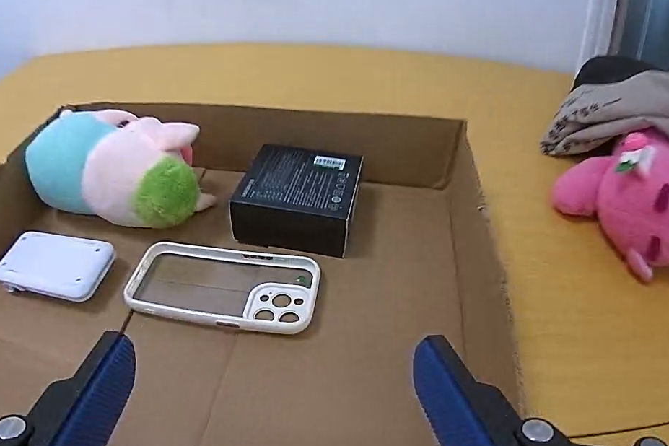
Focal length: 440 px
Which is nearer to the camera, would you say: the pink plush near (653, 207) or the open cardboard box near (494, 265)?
Pretty sure it's the open cardboard box.
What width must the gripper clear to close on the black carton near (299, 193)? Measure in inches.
roughly 4.0in
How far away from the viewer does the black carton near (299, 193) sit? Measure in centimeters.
Approximately 37.1cm.
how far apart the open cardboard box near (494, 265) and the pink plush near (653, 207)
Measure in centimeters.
That's roughly 21.8cm.
